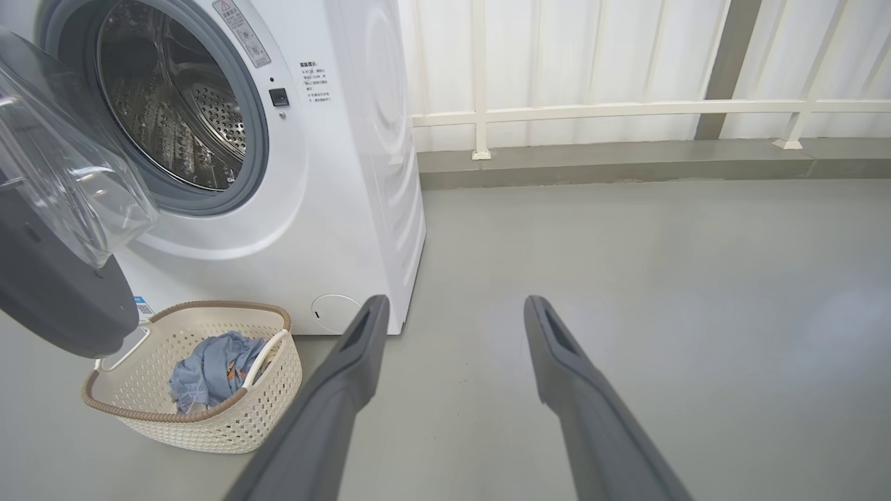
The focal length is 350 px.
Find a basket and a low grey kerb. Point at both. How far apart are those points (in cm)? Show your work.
Basket: at (195, 425), depth ≈ 43.1 cm
Low grey kerb: at (626, 163), depth ≈ 118.1 cm
Offset in the image plane ≈ 108.1 cm
Depth offset = 118.1 - 43.1 = 75.0 cm
Total distance = sqrt(offset in the image plane^2 + depth offset^2) = sqrt(108.1^2 + 75.0^2) = 131.6 cm
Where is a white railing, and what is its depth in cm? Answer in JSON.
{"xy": [626, 108], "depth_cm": 113.7}
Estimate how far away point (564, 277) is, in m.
0.796
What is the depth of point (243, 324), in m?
0.619
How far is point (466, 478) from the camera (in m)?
0.462
